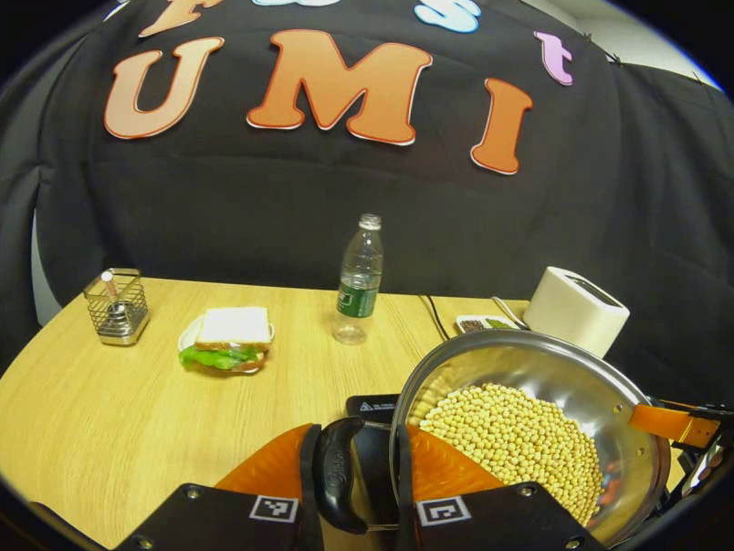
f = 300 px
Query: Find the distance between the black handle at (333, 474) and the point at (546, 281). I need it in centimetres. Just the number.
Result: 64.1
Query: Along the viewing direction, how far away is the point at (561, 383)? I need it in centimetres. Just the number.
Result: 20.6
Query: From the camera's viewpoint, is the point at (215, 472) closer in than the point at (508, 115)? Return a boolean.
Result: True
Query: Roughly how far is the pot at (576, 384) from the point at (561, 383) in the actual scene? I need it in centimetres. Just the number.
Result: 1.6
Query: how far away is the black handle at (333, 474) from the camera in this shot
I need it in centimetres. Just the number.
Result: 8.3
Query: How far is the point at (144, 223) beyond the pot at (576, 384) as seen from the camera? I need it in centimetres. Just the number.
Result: 35.6
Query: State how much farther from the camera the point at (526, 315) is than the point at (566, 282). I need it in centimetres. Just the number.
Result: 11.4
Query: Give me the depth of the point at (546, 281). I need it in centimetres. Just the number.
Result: 56.7
